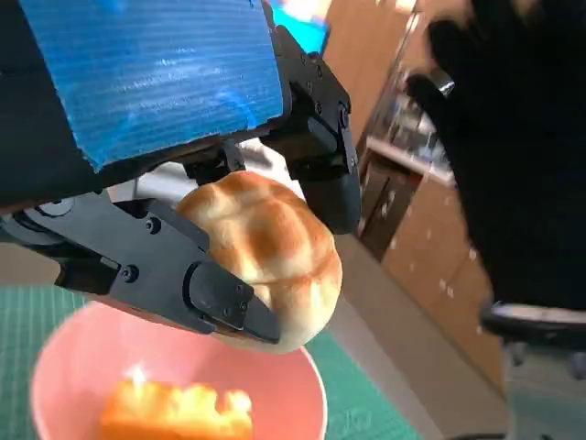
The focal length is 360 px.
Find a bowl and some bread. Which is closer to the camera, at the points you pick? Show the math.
Bowl: at (101, 343), depth ≈ 26.9 cm
Bread: at (267, 237), depth ≈ 13.7 cm
Depths: 13.7 < 26.9
Closer: bread
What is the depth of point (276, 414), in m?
0.29
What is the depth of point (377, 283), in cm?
276.0
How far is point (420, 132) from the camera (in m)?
3.25
